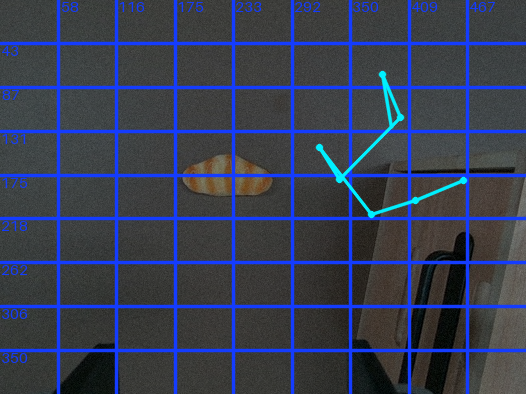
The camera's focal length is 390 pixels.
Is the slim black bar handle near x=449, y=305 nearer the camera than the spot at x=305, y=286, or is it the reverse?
slim black bar handle near x=449, y=305
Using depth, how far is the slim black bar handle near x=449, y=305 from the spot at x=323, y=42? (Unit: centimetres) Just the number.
42.3
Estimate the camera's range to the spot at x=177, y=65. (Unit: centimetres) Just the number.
60.5
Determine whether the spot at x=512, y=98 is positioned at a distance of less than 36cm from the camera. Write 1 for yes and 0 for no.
0
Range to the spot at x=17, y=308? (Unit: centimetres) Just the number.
62.9
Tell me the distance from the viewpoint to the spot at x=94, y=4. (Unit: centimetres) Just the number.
59.9
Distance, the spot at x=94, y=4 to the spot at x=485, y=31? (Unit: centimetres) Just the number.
60.1
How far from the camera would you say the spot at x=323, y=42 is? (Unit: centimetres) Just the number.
60.3
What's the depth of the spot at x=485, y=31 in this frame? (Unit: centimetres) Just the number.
60.2
